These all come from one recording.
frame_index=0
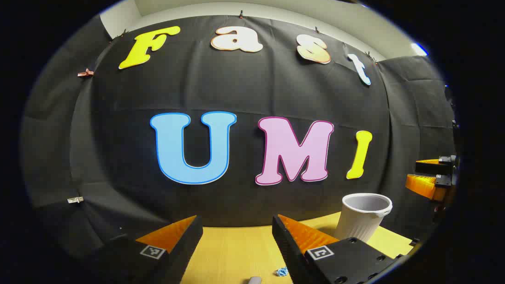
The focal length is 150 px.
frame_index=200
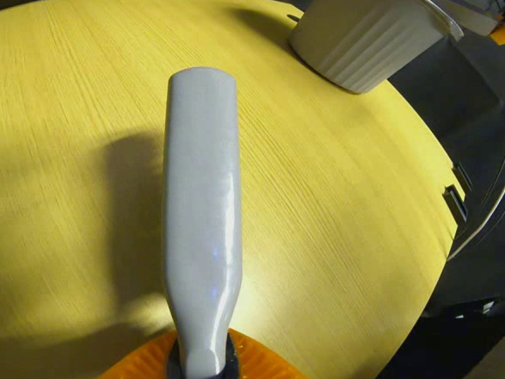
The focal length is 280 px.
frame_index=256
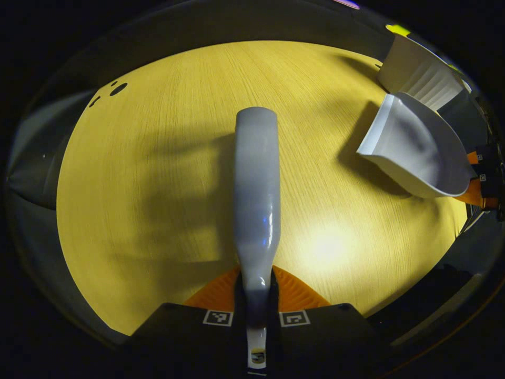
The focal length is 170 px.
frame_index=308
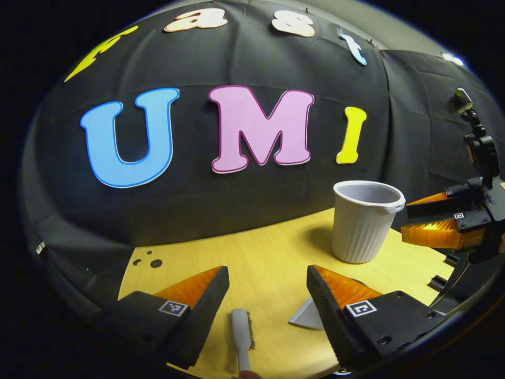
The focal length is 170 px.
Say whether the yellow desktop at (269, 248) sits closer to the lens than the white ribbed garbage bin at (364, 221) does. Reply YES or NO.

NO

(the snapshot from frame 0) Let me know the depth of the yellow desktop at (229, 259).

15.7 inches

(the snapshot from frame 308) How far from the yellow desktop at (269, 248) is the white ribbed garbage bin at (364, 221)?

12.7 inches

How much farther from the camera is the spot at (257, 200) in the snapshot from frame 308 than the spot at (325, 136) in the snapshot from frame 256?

14.5 inches

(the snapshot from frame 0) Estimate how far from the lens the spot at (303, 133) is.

26.3 inches

